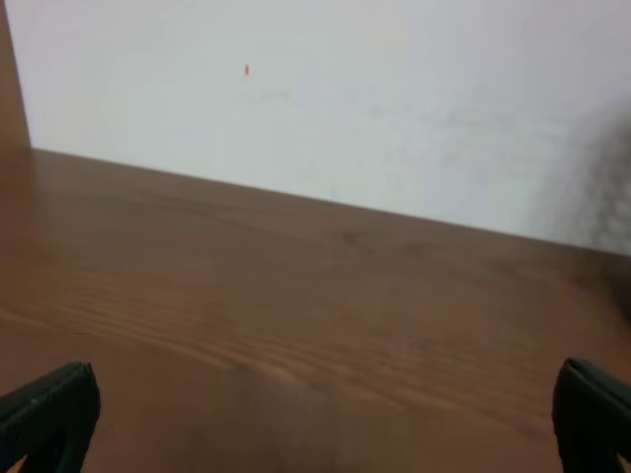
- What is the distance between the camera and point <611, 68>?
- Its depth is about 20.1 inches.
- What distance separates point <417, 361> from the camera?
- I'd estimate 14.5 inches.
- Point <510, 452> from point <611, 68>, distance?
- 18.0 inches or so.
